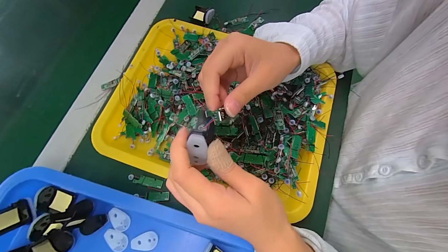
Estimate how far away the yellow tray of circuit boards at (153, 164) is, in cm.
29.6
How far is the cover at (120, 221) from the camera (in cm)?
26.5
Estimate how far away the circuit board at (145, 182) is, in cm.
28.5
